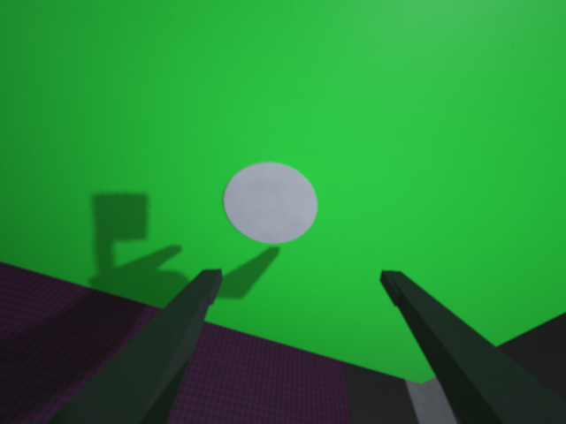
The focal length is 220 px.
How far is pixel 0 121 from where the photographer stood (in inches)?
8.03

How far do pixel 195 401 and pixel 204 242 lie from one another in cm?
43.7

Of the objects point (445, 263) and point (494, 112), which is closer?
point (494, 112)

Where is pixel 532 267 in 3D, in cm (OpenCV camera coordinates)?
(28.1, 6.2, 25.3)

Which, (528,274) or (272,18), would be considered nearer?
(272,18)

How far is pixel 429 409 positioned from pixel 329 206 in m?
2.131

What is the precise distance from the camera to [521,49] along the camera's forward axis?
151 mm

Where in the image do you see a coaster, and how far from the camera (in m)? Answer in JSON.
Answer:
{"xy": [270, 202], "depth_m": 0.226}

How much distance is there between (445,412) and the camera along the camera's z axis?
1581 mm

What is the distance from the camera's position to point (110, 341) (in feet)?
1.648

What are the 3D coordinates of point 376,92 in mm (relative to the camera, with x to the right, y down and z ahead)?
(71, -91, 171)

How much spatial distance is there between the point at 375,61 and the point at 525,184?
17.7cm

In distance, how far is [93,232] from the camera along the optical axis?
0.272m

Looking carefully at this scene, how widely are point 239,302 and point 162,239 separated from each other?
0.459 feet

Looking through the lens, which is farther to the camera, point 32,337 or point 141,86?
point 32,337

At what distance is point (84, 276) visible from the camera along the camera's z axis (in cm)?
31.9

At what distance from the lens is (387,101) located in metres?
0.173

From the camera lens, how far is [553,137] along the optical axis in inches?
7.05
